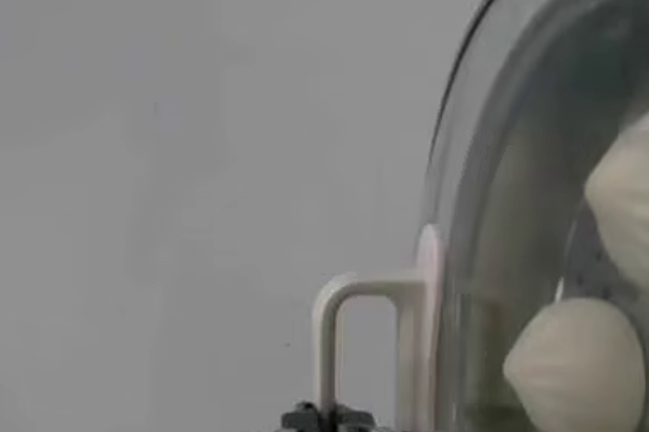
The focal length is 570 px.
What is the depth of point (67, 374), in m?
0.584
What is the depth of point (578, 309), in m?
0.283
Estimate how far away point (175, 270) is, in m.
0.563
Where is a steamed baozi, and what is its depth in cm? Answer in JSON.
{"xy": [572, 366], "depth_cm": 27.0}
